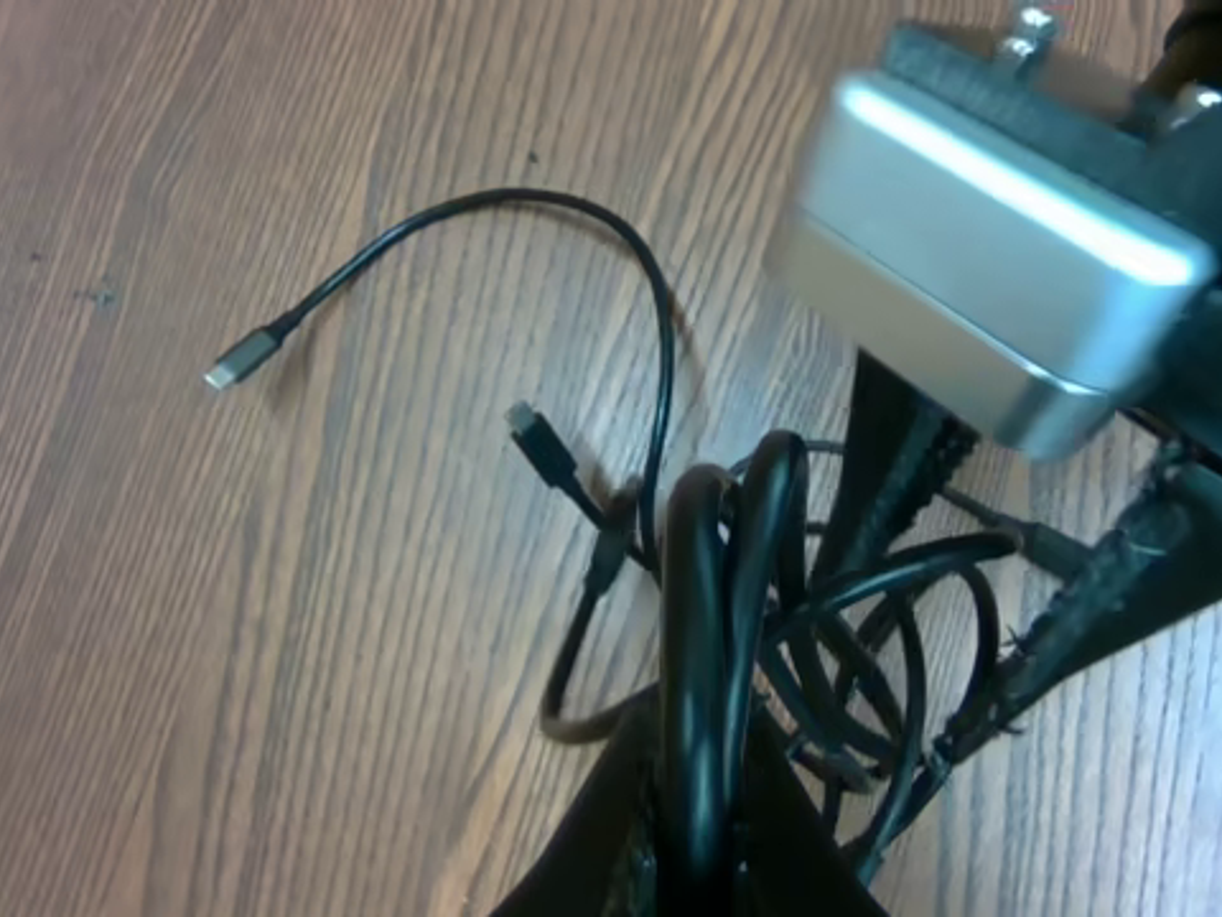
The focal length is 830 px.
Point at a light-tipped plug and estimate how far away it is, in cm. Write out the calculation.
Position in the image: (253, 352)
Opposite edges: (212, 383), (274, 334)
Size in the image = √((274 - 212)² + (383 - 334)²) = 79 px
True size ≈ 3.1 cm
Depth = focal length × true size / size in the image = 830 × 3.1 / 79 = 32.6 cm
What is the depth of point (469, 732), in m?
0.309
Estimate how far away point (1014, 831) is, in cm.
29.1
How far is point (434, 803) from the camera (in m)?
0.307
